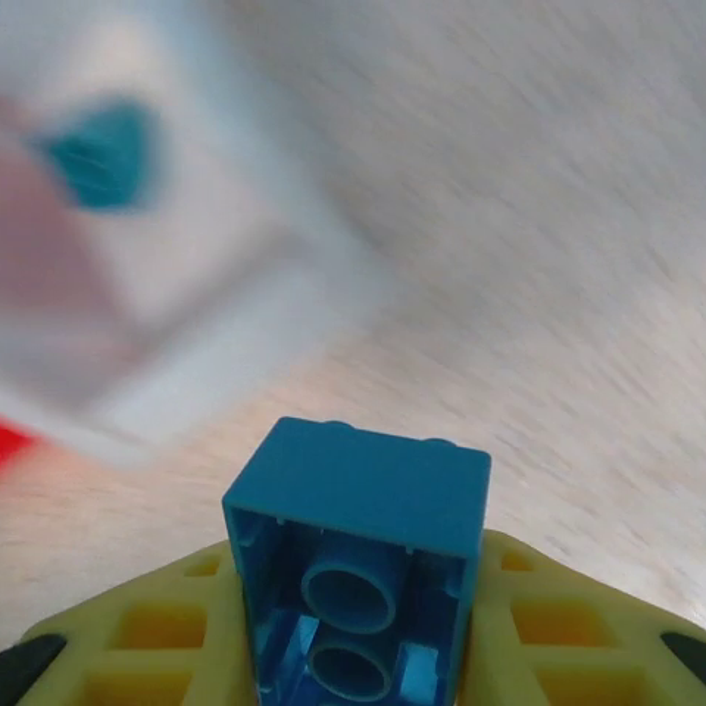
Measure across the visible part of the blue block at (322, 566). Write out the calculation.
True size ≈ 3.0 cm
Edges: (234, 555), (474, 586)
Size in pixels = √((474 − 234)² + (586 − 555)²) = 242 px
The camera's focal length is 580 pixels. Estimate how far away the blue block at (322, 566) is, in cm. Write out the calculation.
Depth = focal length × true size / size in pixels = 580 × 3.0 / 242 = 7.2 cm
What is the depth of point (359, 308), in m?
0.199
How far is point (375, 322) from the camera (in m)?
0.197
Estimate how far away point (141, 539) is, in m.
0.240
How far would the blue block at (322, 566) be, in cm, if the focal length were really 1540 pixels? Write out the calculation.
Depth = focal length × true size / size in pixels = 1540 × 3.0 / 242 = 19.1 cm
